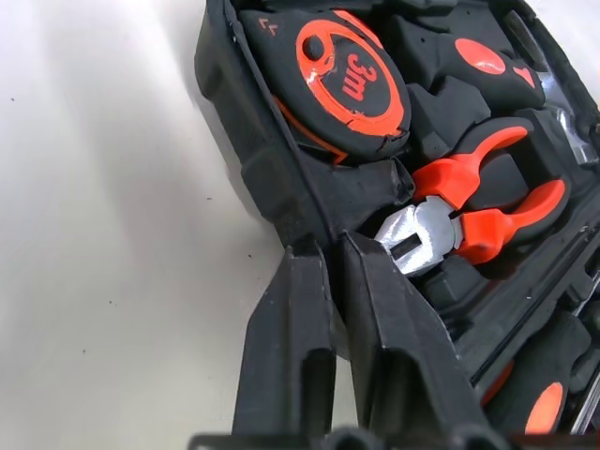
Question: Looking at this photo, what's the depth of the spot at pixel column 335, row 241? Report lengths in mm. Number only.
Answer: 97

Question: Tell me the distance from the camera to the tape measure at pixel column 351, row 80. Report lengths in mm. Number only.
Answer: 119

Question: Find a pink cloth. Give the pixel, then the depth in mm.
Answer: not in this picture

